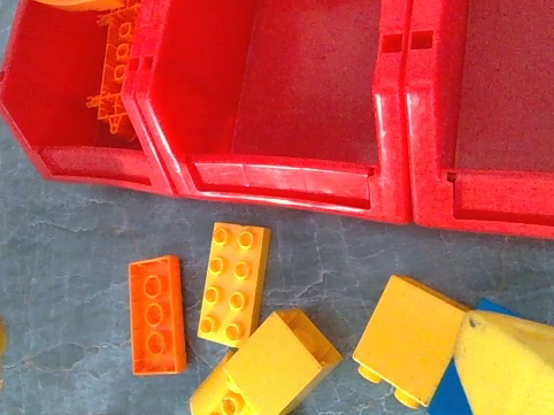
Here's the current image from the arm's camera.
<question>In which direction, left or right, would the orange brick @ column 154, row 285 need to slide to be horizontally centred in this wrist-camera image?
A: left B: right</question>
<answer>B</answer>
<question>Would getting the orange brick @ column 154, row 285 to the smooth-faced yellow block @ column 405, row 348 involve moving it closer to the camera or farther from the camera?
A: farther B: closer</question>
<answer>B</answer>
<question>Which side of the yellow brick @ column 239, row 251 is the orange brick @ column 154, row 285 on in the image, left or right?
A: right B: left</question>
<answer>B</answer>
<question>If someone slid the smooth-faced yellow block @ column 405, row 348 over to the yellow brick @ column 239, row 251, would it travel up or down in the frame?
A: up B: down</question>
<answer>A</answer>
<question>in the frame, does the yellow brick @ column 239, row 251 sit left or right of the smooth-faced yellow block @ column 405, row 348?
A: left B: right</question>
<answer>A</answer>
